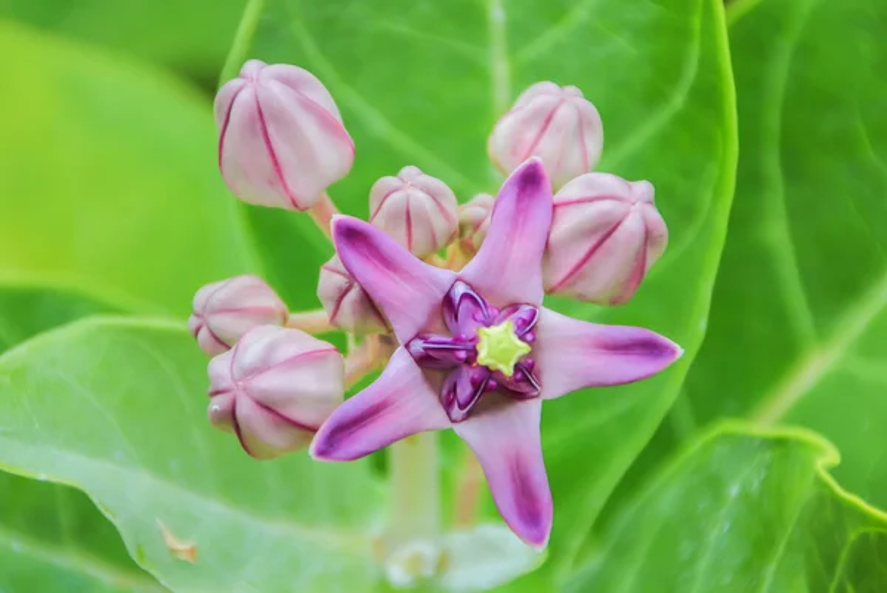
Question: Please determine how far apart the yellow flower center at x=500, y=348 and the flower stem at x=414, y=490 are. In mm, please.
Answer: 45 millimeters.

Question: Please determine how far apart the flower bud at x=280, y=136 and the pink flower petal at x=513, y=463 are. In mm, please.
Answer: 45 millimeters.

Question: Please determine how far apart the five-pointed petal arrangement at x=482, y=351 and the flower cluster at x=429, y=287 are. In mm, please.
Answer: 9 millimeters.

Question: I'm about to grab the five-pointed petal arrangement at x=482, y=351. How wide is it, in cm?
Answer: 3.7 centimeters.

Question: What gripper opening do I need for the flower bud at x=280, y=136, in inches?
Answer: 0.6 inches.

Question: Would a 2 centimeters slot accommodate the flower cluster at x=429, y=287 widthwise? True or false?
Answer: False.

